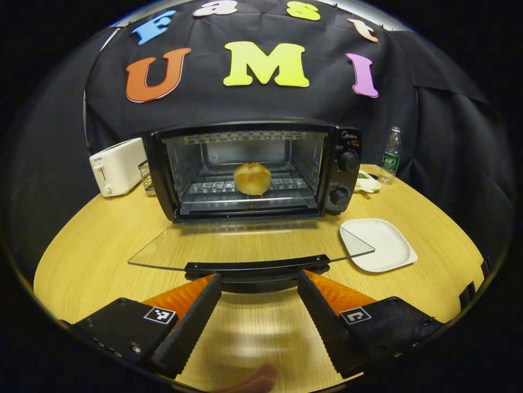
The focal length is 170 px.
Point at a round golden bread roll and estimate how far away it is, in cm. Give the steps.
Location: (251, 175)
Edges: (234, 179), (271, 179)
Span in the image = 271 - 234 = 37 px
True span: about 6.1 cm
Distance = focal length * true span / span in the image = 170 * 6.1 / 37 = 28.0 cm
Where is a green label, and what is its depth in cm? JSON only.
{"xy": [389, 162], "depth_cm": 40.4}
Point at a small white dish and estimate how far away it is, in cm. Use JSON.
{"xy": [394, 254], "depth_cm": 20.8}
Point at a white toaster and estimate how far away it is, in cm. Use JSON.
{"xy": [118, 184], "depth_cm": 36.7}
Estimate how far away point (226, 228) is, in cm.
29.2
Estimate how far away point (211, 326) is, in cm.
14.0
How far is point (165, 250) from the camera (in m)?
0.24
